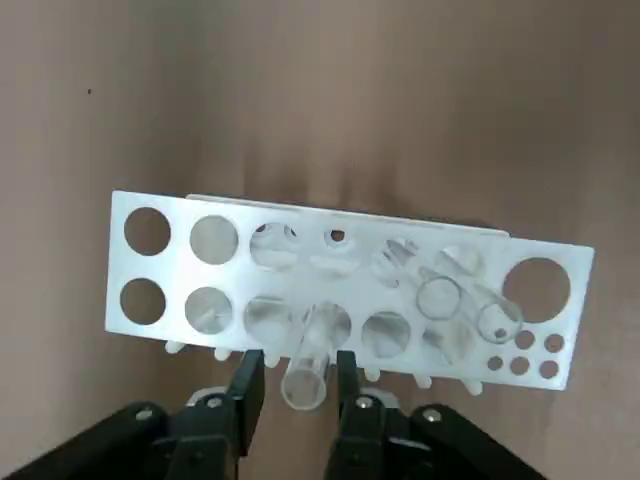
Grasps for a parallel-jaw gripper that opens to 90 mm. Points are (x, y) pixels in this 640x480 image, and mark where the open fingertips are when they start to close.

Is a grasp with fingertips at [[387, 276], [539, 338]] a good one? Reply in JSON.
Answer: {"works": true}

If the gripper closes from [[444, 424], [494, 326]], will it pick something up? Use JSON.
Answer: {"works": false, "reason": "finger_hits_object"}

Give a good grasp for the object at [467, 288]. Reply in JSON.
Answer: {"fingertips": [[381, 311], [545, 298]]}

